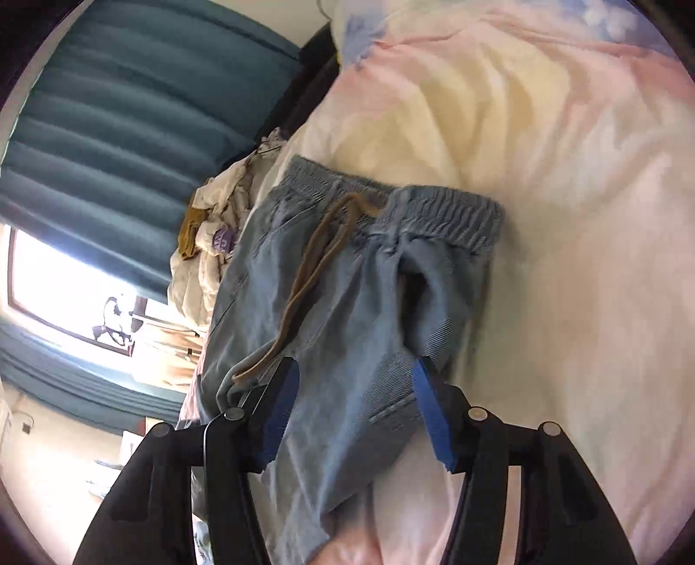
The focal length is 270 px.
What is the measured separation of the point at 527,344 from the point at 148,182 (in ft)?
5.374

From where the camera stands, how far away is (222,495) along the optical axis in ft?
0.146

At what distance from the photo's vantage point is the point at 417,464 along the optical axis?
0.169 m

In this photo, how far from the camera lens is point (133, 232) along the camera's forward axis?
1090 millimetres

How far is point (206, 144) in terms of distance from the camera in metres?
1.125

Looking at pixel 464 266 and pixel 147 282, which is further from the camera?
pixel 147 282

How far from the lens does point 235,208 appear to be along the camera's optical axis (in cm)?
94.4

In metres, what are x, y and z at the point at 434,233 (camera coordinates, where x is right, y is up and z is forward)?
(0.061, 0.044, 0.191)

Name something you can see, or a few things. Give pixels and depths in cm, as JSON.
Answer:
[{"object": "elastic waistband", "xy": [435, 204], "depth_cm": 19.6}, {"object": "brown drawstring", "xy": [313, 278], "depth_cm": 30.2}]

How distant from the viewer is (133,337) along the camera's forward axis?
1.124m

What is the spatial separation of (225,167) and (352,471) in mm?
1522

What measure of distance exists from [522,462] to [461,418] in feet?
0.088

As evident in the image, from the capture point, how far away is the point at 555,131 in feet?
0.440

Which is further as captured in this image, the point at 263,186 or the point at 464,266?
the point at 263,186

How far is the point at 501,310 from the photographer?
0.163m

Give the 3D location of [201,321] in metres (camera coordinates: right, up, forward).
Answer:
(-0.672, -0.129, 1.038)

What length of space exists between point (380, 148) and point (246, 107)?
1.350 m

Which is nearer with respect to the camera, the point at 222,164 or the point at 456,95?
the point at 456,95
